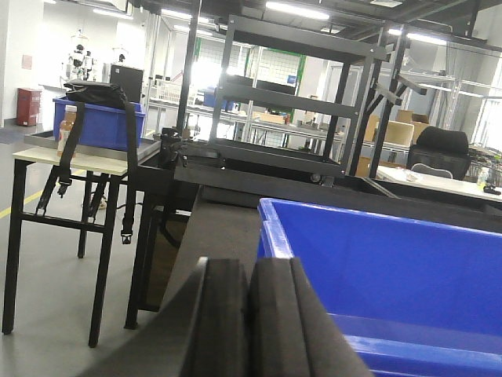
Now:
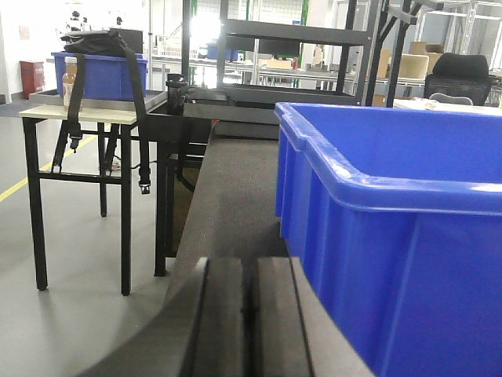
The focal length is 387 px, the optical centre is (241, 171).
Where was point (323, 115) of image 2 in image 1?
[302, 214]
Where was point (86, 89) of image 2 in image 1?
[82, 137]
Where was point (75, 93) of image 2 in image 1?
[70, 141]
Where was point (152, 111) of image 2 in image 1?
[143, 163]
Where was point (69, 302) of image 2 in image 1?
[33, 349]
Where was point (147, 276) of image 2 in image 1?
[117, 327]
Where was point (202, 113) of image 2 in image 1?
[192, 177]
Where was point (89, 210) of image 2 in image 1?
[67, 251]
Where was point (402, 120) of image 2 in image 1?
[375, 226]
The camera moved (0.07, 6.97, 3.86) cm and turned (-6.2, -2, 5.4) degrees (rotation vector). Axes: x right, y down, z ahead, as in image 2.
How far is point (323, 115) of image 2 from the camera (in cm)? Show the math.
Same point in image 1: (302, 214)
Lens distortion: small
Corrected for the turn = (302, 214) rotated by (6.2, 2, -5.4) degrees = (317, 166)
Disparity in y = 166 - 115 = 51 px
Pixels from centre = 166 - 171 = -5 px
Depth = (focal length * move down - pixels from centre * move ahead) / disparity = (387 * 6.97 - (-5) * 3.86) / 51 = (2697.39 - (-19.3)) / 51 = 2716.69 / 51 = 53.3 cm
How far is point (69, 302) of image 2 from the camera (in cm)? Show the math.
Same point in image 1: (33, 349)
Lens distortion: small
Corrected for the turn = (33, 349) rotated by (6.2, 2, -5.4) degrees = (73, 315)
Disparity in y = 315 - 302 = 13 px
Pixels from centre = 315 - 171 = 144 px
Depth = (focal length * move down - pixels from centre * move ahead) / disparity = (387 * 6.97 - 144 * 3.86) / 13 = (2697.39 - 555.84) / 13 = 2141.55 / 13 = 164.7 cm
